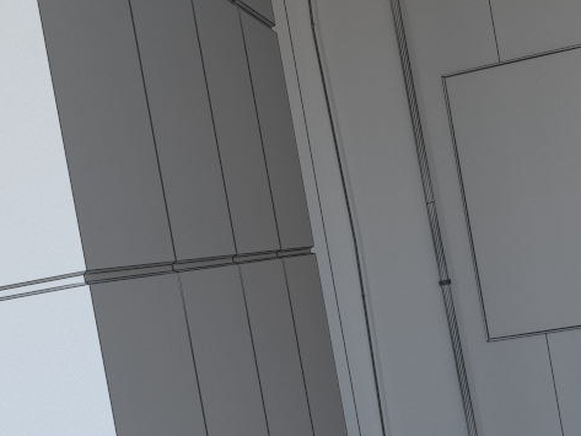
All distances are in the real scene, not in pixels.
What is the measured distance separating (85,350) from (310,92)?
3.75 metres

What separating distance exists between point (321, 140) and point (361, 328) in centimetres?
98

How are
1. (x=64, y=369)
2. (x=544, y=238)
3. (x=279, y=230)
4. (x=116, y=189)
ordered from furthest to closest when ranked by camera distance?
(x=544, y=238) → (x=279, y=230) → (x=116, y=189) → (x=64, y=369)

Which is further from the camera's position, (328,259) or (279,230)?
(328,259)

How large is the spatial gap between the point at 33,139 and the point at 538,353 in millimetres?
3813

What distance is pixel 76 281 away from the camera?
81.7 inches

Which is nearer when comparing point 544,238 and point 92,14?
point 92,14

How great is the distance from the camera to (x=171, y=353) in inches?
94.7

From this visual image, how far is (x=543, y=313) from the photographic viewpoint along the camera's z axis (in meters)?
5.38

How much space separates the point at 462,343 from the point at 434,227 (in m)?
0.60

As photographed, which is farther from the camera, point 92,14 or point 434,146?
point 434,146

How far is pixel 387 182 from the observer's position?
18.3 feet

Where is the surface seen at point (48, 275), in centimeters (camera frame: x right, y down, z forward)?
(-47, 11, 207)

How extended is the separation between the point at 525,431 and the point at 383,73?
6.30ft

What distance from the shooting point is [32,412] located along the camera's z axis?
208 centimetres

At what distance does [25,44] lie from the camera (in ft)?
6.84

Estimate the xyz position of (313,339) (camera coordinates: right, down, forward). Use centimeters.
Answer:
(8, 42, 375)

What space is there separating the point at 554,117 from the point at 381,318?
1.29 metres

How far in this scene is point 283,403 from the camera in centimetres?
322

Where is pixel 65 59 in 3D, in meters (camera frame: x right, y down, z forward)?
(-0.44, -0.31, 2.15)

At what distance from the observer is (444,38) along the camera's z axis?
551 cm

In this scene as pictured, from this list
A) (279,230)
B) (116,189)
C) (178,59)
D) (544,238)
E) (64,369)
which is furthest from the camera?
(544,238)

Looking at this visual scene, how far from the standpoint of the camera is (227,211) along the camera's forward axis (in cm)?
304
